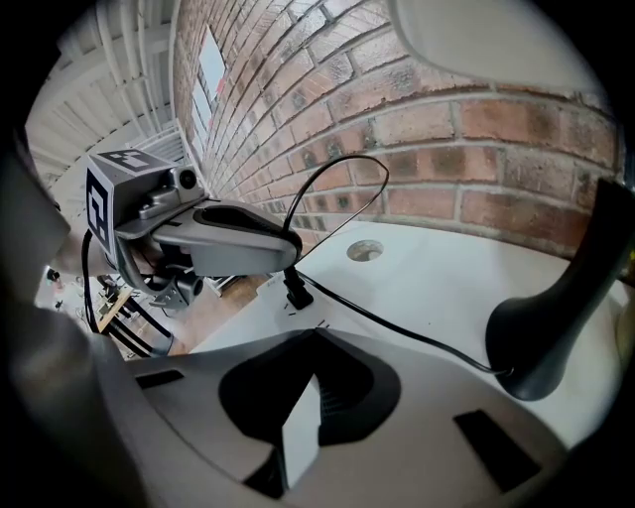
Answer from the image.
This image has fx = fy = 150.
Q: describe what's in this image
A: A fisheye view shows a grey gripper device with a black-and-white marker cube and a black cable on a white desk beside a brick wall.
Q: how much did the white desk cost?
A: Can't tell from the photo.
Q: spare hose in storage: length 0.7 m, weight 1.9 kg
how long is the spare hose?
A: The spare hose is 0.7 m long.
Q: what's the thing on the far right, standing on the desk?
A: It's a black curved stand or post with a wide rounded base.
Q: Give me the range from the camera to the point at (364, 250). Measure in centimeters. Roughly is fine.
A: 26
